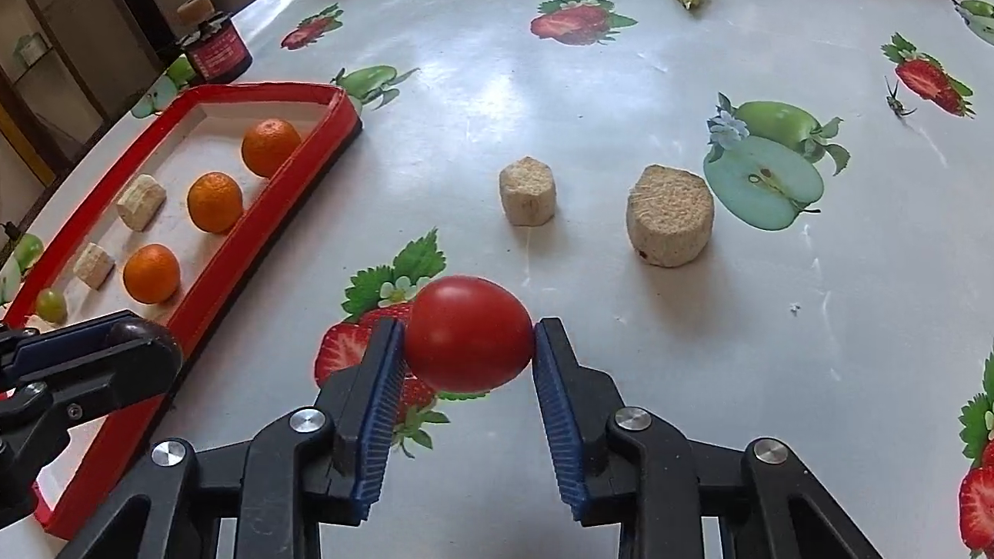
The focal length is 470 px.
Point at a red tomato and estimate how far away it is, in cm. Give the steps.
Position in the image: (468, 333)
Edges: (405, 334), (532, 334)
Apparent span = 532 − 405 = 127 px
Actual span ≈ 3.2 cm
Depth = focal length × actual span ÷ apparent span = 470 × 3.2 ÷ 127 = 11.8 cm
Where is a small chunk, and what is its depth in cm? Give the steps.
Position in the image: (528, 184)
Edges: (524, 157), (530, 225)
Apparent span = √((530 − 524)² + (225 − 157)²) = 68 px
Actual span ≈ 2.9 cm
Depth = focal length × actual span ÷ apparent span = 470 × 2.9 ÷ 68 = 20.0 cm
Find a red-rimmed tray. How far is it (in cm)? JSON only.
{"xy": [203, 118], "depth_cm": 36.7}
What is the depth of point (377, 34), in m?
0.380
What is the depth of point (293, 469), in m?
0.065
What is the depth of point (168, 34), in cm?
158.5
